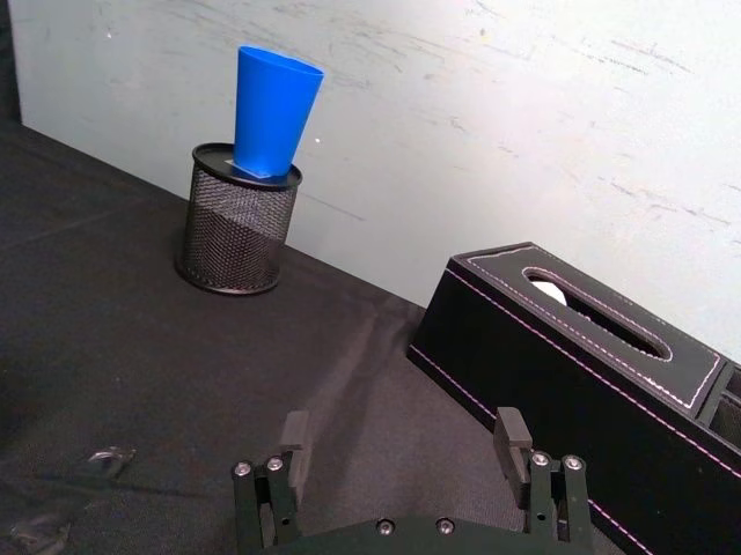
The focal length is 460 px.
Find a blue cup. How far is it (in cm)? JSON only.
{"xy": [276, 86], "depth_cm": 31.2}
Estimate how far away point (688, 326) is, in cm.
60.1
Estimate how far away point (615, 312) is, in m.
0.335
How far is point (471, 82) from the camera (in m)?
0.584
